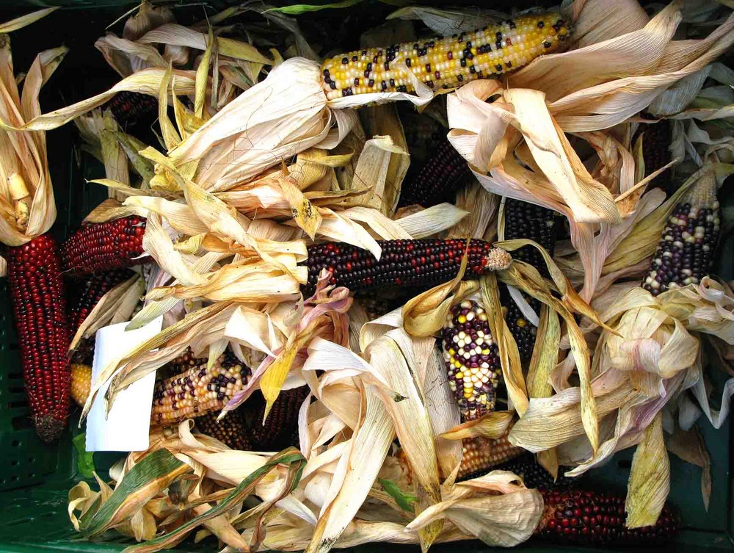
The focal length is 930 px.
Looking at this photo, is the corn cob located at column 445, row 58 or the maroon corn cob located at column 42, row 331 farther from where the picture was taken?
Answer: the maroon corn cob
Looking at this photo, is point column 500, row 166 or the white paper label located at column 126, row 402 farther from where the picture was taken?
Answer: the white paper label located at column 126, row 402
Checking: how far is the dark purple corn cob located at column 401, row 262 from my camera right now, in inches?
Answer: 24.6 in
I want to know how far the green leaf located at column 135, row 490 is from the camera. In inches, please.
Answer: 24.6 in
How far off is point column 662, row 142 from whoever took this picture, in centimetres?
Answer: 63.1 cm
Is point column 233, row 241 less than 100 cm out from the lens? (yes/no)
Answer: yes
